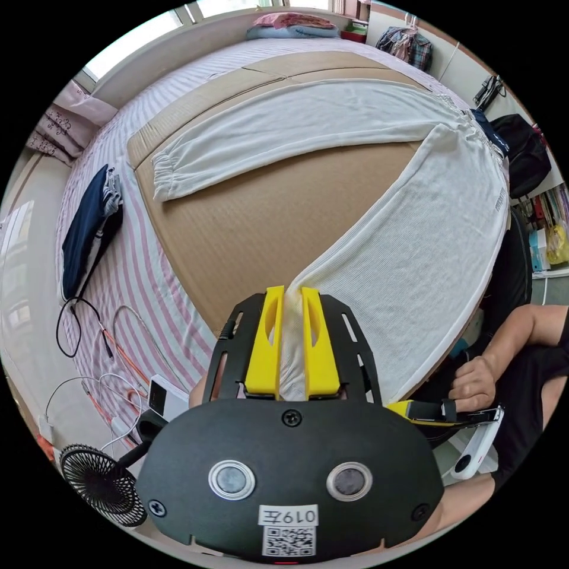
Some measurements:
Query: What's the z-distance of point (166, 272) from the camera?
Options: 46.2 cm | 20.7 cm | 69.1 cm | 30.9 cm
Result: 30.9 cm
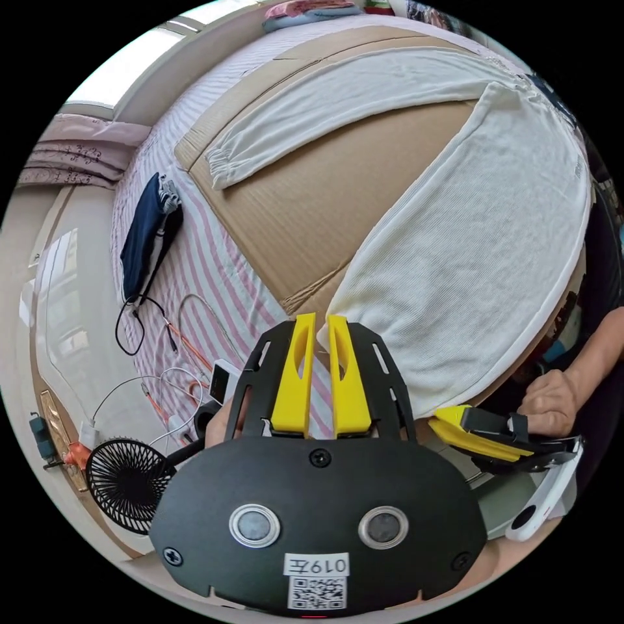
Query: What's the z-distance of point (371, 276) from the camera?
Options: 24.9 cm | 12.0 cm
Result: 24.9 cm
